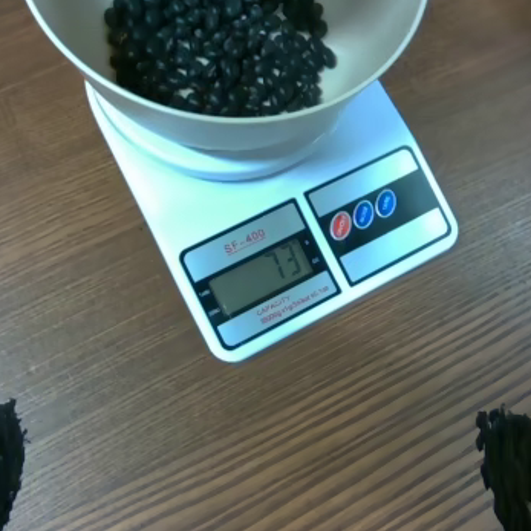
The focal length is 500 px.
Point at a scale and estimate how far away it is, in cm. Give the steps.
Location: (291, 241)
Edge pixels: (152, 229), (394, 108)
Apparent span = √((394 − 152)² + (229 − 108)²) = 271 px
Physical span ≈ 14.9 cm
Depth = focal length × physical span ÷ apparent span = 500 × 14.9 ÷ 271 = 27.5 cm
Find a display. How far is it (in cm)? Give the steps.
Location: (260, 276)
Edge pixels: (217, 299), (304, 254)
Apparent span = √((304 − 217)² + (299 − 254)²) = 98 px
Physical span ≈ 5.0 cm
Depth = focal length × physical span ÷ apparent span = 500 × 5.0 ÷ 98 = 25.5 cm
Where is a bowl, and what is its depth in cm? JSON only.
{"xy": [374, 11], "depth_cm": 23.9}
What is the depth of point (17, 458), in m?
0.09
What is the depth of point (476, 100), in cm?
31.2
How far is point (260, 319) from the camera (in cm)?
25.0
